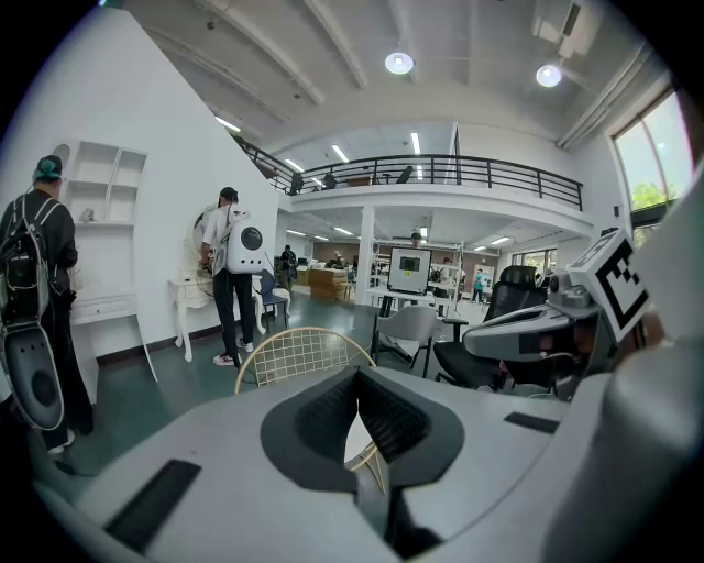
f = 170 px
Please estimate how far the surface at [415, 266] lies from the surface at [374, 202].
Answer: 2.3 m.
Can you tell how far the surface at [374, 202] is from the camera?
Answer: 3.3 m.
Could you check if the surface at [283, 301] is closer to the camera than 5.4 m? Yes or no?
Answer: Yes.
What's the z-distance of the surface at [244, 340] from the camera?
Answer: 1.5 m.
Let me know the depth of the surface at [415, 266].
Answer: 1.6 m.
